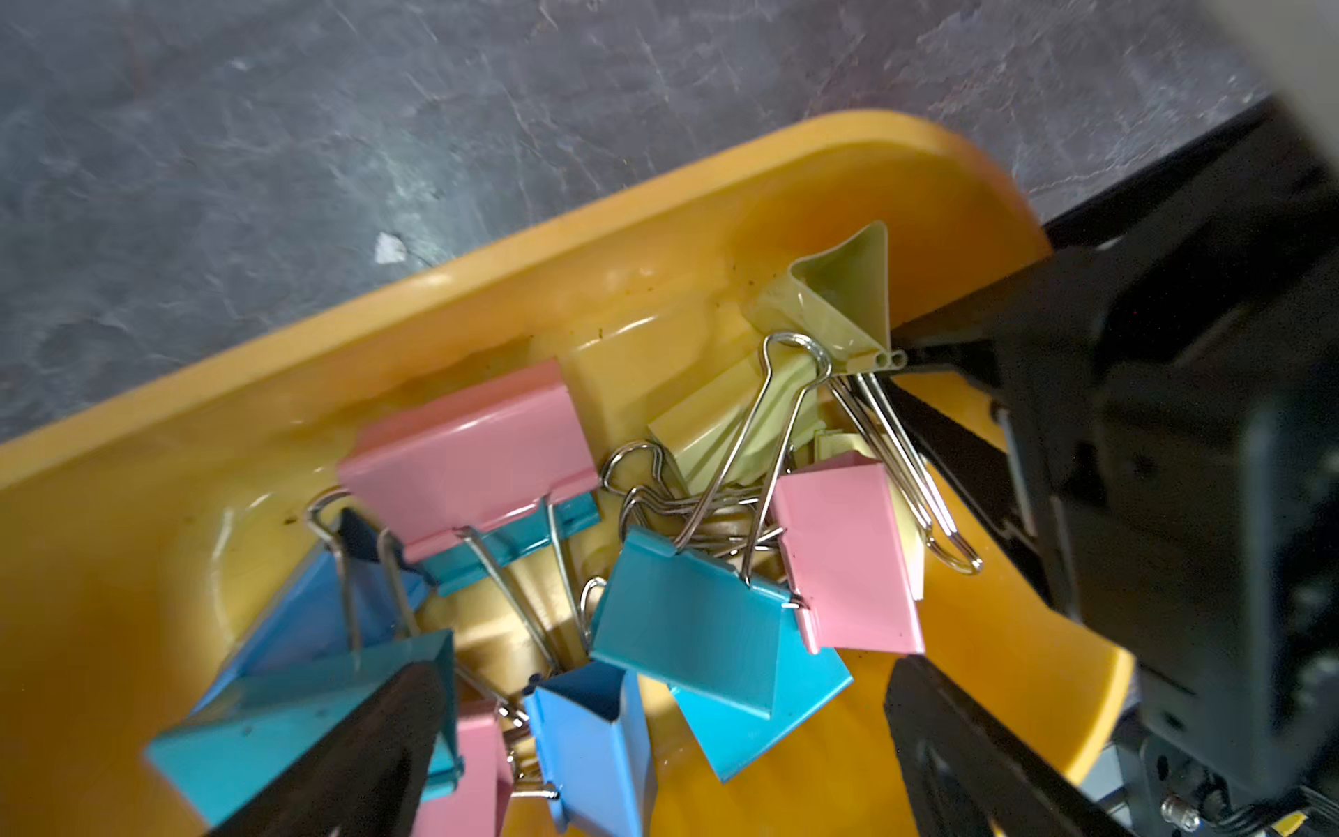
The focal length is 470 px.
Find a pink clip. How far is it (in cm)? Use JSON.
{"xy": [457, 463], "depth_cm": 10.4}
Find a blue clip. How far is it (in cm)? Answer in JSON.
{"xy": [588, 716], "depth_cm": 12.7}
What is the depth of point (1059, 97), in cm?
17.9
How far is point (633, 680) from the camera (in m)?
0.14
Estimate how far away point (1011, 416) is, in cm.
7.8
